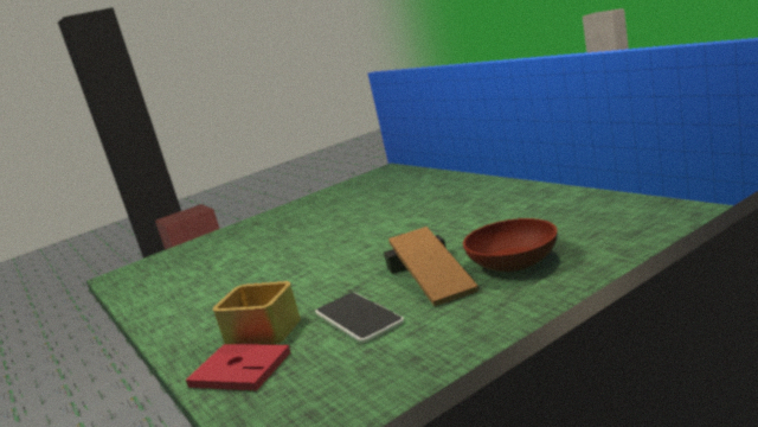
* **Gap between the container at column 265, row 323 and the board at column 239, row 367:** 1.2 centimeters
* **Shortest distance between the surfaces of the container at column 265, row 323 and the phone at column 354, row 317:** 2.6 centimeters
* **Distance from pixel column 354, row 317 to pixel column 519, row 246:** 31.6 centimeters
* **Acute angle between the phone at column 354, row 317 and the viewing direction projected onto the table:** 28 degrees
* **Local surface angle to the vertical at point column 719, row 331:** 0 degrees
